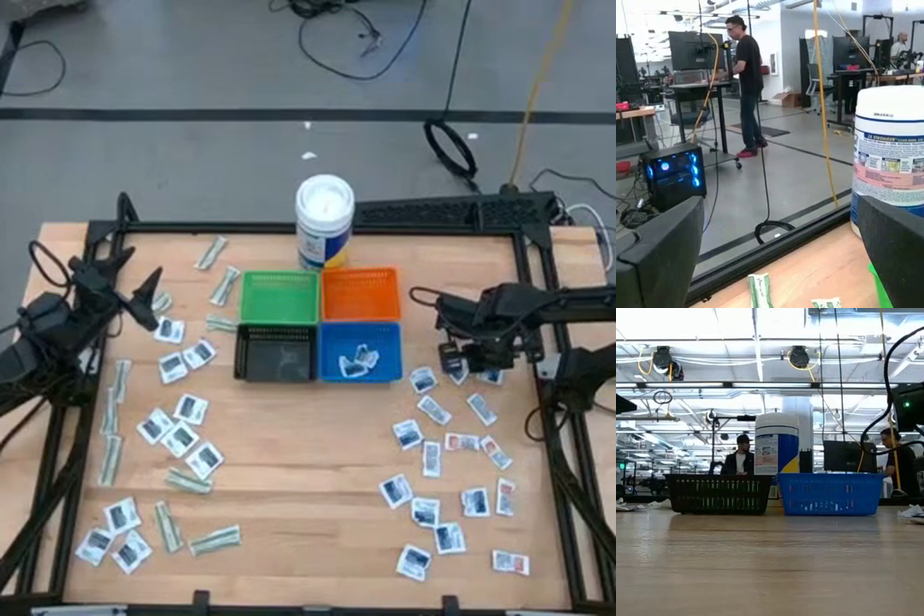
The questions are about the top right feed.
How far to the side of the end effector does the white tub at column 901, row 162 lie?
A. 15.9 centimetres right
B. 15.9 centimetres left
A
How far in front of the end effector tip, along its axis, is the white tub at column 901, row 162?
A. 9.1 centimetres
B. 4.2 centimetres
C. 20.0 centimetres
D. 43.8 centimetres
C
